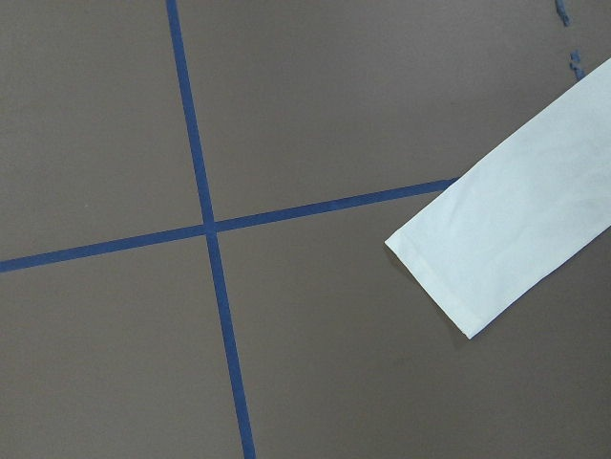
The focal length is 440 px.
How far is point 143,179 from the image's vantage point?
1.361 ft

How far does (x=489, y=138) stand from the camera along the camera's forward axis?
1.459 feet

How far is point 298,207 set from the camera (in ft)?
1.38

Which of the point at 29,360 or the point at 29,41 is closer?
the point at 29,360

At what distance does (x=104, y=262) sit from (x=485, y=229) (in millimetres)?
358

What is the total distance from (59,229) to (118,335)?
110mm

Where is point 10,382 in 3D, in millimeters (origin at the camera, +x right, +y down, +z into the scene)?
(-256, 131, 383)

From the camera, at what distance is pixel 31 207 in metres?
0.40

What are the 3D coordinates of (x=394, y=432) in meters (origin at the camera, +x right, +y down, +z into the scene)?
(0.080, 0.181, 0.400)

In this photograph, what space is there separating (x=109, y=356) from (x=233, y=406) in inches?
4.66

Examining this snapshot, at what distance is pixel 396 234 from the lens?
42.2 cm

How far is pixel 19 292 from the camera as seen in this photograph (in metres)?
0.39

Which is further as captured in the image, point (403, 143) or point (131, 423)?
point (403, 143)

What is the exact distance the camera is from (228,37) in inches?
17.31

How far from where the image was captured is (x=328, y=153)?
0.43m

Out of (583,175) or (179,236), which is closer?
(179,236)

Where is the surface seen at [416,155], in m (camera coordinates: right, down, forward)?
(0.109, -0.075, 0.437)

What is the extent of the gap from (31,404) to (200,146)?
271 mm

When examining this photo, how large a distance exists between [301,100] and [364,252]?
0.16 meters

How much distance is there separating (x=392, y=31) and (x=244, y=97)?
16.7 centimetres

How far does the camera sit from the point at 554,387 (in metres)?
0.41
